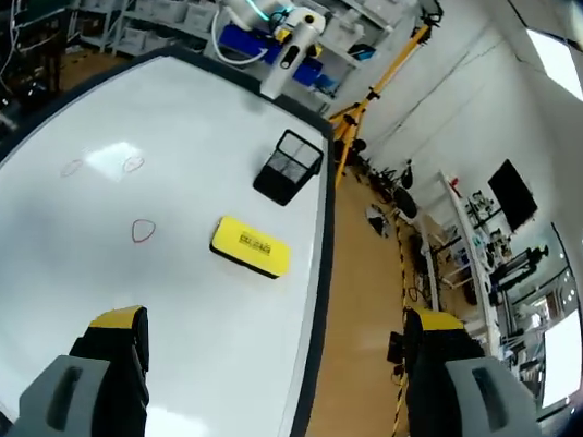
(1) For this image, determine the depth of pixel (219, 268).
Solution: That's 29 cm.
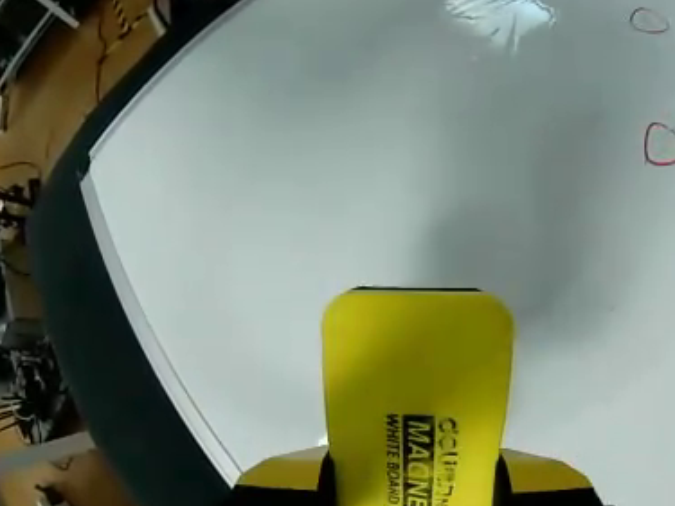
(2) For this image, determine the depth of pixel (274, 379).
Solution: That's 22 cm.
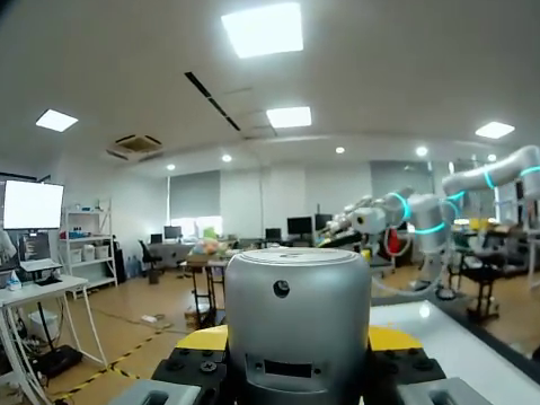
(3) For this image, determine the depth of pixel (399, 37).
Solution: That's 151 cm.
